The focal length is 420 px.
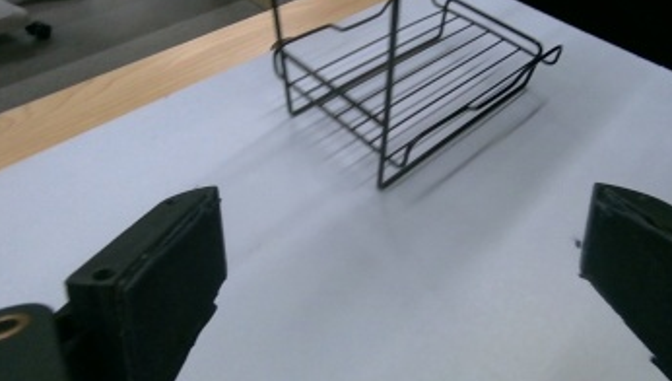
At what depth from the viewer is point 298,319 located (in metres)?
0.246

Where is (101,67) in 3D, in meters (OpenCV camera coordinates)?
(-0.763, -0.404, 1.406)

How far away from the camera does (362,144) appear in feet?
1.101

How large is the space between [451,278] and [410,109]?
0.534ft

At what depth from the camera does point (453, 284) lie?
0.849ft

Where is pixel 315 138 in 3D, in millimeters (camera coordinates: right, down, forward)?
(-16, -41, 339)

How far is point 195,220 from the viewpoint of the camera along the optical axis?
0.083 meters

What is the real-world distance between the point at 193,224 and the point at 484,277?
0.222m

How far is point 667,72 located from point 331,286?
0.409m

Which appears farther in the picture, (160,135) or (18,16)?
(18,16)

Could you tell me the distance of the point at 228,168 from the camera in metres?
0.318

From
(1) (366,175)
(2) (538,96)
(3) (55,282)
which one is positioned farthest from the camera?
(2) (538,96)

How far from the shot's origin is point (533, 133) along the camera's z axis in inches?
13.63

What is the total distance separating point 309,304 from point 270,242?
0.166ft

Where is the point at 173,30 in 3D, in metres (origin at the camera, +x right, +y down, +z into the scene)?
(-0.589, -0.585, 1.552)

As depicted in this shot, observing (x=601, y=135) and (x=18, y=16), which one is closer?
(x=601, y=135)

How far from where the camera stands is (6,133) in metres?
0.366

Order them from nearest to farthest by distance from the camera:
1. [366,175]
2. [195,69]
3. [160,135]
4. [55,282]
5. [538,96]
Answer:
[55,282]
[366,175]
[160,135]
[538,96]
[195,69]

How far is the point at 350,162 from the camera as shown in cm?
32.3

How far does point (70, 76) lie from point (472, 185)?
146.9 cm

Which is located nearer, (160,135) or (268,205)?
(268,205)

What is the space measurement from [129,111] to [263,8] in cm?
143.6

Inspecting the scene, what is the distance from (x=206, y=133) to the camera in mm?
341
